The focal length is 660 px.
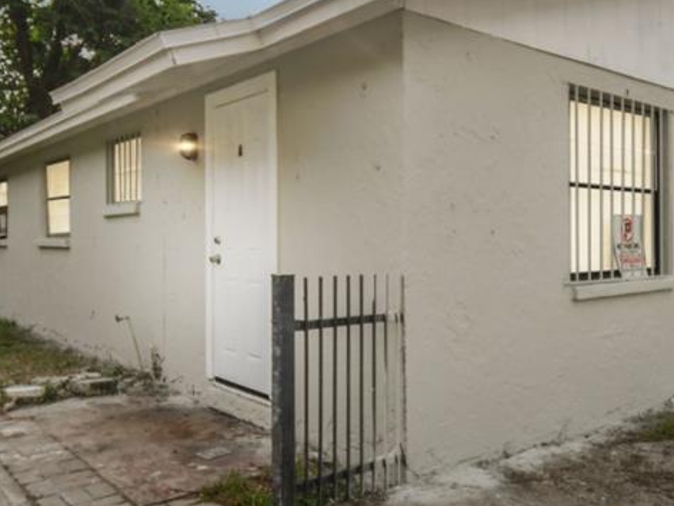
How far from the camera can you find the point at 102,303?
780cm

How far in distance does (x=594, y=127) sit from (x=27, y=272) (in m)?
8.60

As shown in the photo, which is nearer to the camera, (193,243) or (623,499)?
(623,499)

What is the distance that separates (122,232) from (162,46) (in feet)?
10.7

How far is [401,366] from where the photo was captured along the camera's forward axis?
12.6 feet

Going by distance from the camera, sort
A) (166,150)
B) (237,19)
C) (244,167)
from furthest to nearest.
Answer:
1. (166,150)
2. (244,167)
3. (237,19)

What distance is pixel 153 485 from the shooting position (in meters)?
3.94

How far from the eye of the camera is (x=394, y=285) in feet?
12.6

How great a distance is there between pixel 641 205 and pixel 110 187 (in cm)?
558

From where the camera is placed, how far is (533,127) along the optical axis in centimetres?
443

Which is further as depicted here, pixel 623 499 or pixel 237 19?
pixel 237 19

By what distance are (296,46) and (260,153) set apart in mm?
878

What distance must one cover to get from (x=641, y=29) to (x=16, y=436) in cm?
574

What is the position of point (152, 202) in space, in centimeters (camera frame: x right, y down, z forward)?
(-175, -50, 657)

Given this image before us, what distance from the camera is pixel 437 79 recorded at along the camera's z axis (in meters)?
3.87

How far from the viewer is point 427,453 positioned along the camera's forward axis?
393 cm

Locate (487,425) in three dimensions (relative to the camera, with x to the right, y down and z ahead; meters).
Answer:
(0.98, 1.10, 4.20)

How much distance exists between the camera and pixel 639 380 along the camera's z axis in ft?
17.3

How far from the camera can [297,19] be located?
398 centimetres

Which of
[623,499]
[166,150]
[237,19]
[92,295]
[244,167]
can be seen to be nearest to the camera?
[623,499]

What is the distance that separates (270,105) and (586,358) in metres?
2.99

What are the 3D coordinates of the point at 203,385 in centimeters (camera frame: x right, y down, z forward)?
(-112, 112, 582)
